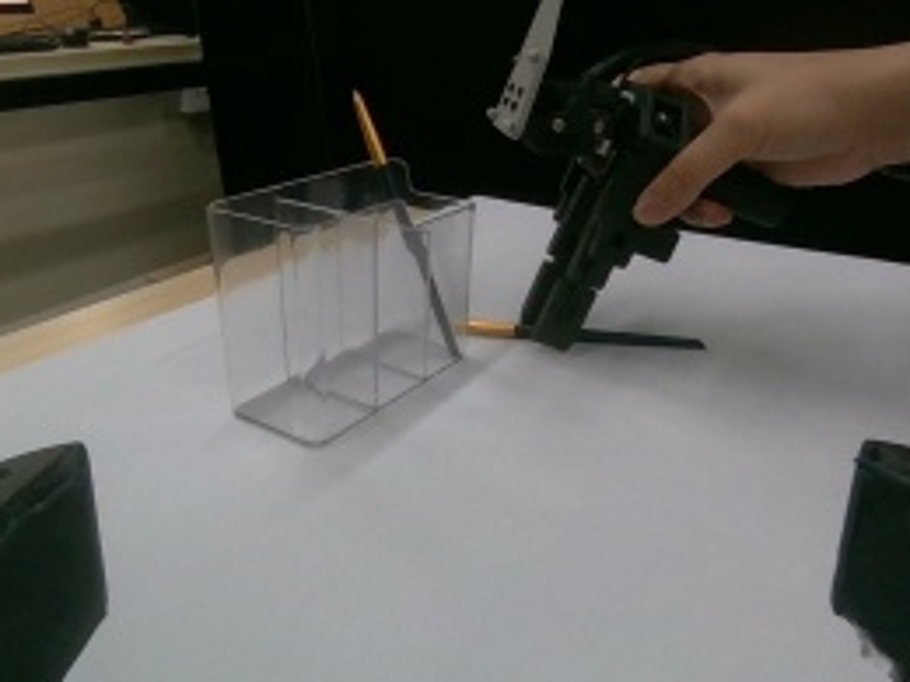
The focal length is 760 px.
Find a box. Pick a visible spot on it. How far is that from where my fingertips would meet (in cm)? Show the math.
Where the fingertips would meet: at (458, 470), depth ≈ 11.4 cm
Box: at (344, 250), depth ≈ 30.8 cm
Ahead = object depth - fingertip depth = 30.8 - 11.4 = 19.4 cm
Right of the fingertips ≈ -2.9 cm
Down from the fingertips ≈ -7.7 cm
Straight-line distance = sqrt(ahead^2 + right^2 + down^2) = sqrt(19.4^2 + (-2.9)^2 + (-7.7)^2) = 21.1 cm
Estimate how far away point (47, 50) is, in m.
1.511
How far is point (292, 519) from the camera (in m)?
0.295
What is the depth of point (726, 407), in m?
0.373
